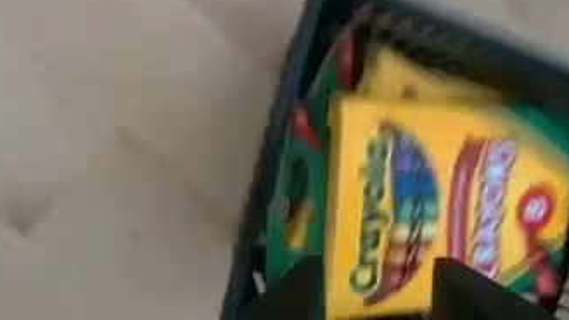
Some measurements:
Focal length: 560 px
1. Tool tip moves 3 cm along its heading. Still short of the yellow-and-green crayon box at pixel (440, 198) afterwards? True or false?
true
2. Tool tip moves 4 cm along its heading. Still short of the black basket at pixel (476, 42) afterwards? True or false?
true
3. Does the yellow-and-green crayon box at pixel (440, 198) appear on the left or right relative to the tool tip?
right
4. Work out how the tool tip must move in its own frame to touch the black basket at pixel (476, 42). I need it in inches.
right 1.3, up 1.4, forward 3.3
